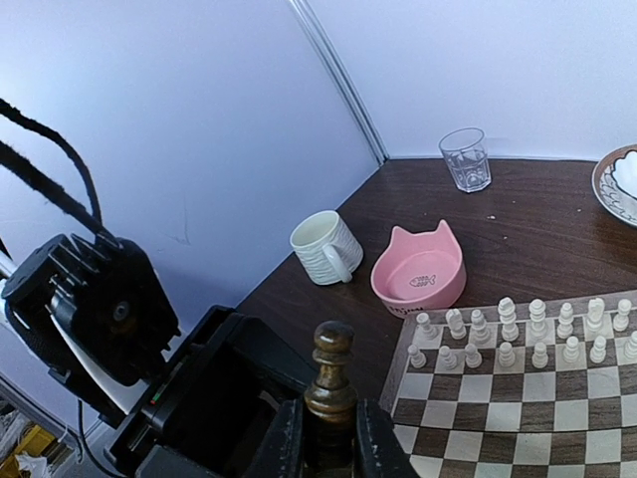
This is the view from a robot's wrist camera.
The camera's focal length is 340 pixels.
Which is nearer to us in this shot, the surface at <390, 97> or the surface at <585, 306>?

surface at <585, 306>

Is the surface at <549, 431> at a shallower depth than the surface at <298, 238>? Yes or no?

Yes

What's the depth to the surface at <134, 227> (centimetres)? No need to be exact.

56

